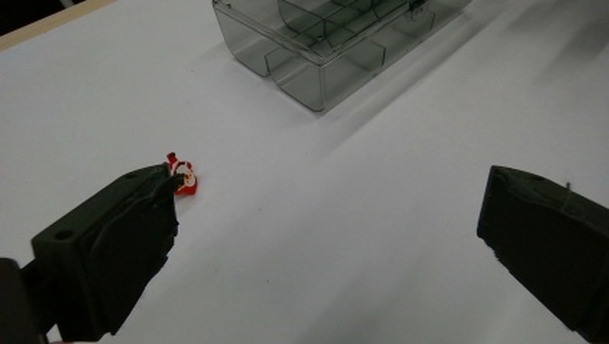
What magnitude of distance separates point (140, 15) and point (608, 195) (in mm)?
428

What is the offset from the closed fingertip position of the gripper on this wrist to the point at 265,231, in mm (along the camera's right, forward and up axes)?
(-32, 63, -31)

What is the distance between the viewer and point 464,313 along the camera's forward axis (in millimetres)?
141

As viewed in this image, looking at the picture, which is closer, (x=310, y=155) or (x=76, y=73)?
(x=310, y=155)

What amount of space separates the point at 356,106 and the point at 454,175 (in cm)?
8.2

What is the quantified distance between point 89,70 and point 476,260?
34.2 cm

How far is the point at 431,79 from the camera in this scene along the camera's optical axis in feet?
0.76

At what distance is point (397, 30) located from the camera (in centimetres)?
21.6

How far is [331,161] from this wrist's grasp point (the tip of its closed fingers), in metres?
0.09

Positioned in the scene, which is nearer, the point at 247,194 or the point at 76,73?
the point at 247,194

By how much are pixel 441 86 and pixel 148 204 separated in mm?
217

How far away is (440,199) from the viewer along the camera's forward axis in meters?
0.17

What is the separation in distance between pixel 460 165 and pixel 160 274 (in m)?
0.18

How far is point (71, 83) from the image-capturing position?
277mm

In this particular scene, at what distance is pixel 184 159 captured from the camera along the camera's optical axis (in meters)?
0.21

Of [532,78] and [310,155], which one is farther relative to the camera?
[532,78]

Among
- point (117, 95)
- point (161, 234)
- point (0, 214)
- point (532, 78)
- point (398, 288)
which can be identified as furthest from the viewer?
point (117, 95)

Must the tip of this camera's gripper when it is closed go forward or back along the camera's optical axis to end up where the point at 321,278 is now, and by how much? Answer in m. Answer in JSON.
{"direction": "forward", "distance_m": 0.045}

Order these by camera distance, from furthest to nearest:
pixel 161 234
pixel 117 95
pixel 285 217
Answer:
1. pixel 117 95
2. pixel 285 217
3. pixel 161 234

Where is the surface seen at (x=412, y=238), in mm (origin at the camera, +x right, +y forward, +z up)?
(57, 164, -35)

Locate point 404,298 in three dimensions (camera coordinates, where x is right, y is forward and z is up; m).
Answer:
(0.047, 0.147, -0.060)

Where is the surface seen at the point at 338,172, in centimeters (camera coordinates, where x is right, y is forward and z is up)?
(2.1, 19.3, 0.0)

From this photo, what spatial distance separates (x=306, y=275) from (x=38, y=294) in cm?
11.7

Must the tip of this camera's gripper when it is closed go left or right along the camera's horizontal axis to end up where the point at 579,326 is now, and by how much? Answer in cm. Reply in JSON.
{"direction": "right", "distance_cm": 4.7}

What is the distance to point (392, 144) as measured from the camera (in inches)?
7.92

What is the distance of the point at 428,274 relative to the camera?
152 millimetres

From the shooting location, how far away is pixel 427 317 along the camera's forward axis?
142 mm
